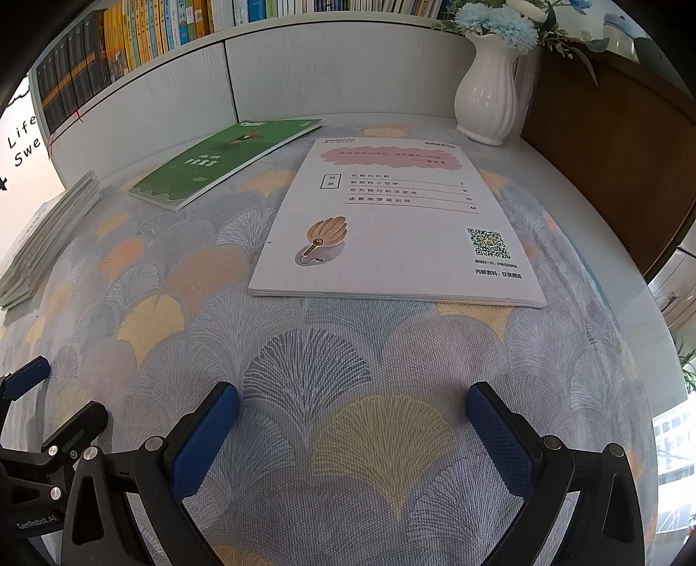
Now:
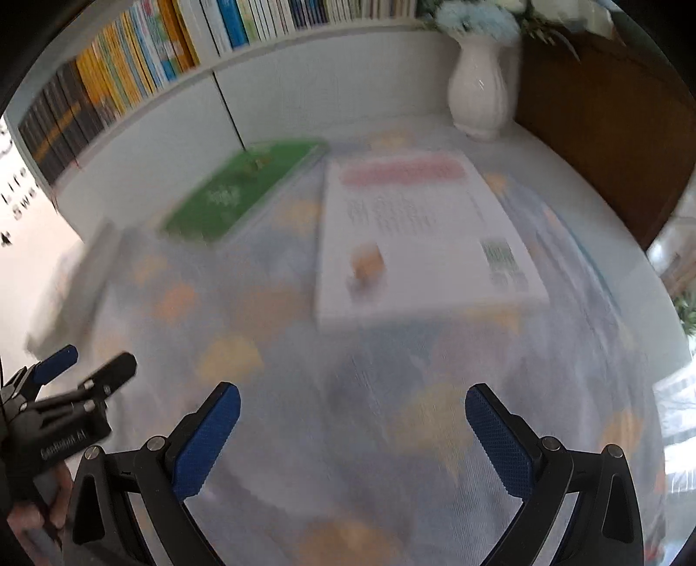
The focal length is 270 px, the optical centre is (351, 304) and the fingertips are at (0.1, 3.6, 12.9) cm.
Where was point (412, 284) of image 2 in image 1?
[377, 262]
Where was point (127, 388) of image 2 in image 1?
[58, 343]
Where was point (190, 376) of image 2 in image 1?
[112, 335]
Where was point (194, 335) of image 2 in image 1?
[128, 292]
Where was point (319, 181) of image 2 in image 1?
[300, 155]
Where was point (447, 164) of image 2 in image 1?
[443, 156]
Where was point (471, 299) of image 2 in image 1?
[449, 289]
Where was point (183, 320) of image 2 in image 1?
[124, 274]
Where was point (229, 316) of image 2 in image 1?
[166, 274]
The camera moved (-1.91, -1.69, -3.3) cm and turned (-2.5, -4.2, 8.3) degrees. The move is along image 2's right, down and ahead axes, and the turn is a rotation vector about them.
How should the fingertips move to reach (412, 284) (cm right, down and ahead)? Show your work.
Match in image 1: (377, 262)
Lens distortion: small
With the camera's turn undone = (377, 262) rotated by (2.5, 4.2, -8.3) degrees = (390, 245)
Shift in y = 245 - 284 = -39 px
Pixels from centre = 245 - 304 = -59 px
Depth = (focal length * move down - pixels from centre * move ahead) / shift = (270 * (-1.69) - (-59) * (-3.3)) / (-39) = (-456.3 - 194.7) / (-39) = -651 / (-39) = 16.7 cm
Right of the camera = (x - centre x) * depth / focal length = (412 - 351) * 16.7 / 270 = 3.8 cm
Down from the camera = (y - centre y) * depth / focal length = (284 - 304) * 16.7 / 270 = -1.2 cm
Offset = (right, down, depth) - fingertips = (3.8, -1.2, 16.7) - (0.1, 3.6, 12.9) = (3.7, -4.8, 3.8) cm
Would the fingertips close on that exact spot? no
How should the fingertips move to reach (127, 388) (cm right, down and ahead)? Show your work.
Match in image 1: (58, 343)
Lens distortion: too large to triangulate
Depth by eye ≈ 15.4 cm
Right of the camera ≈ -18.2 cm
Down from the camera ≈ 6.8 cm
Offset = (right, down, depth) - fingertips = (-18.2, 6.8, 15.4) - (0.1, 3.6, 12.9) = (-18.3, 3.2, 2.5) cm
Would the fingertips close on that exact spot? no
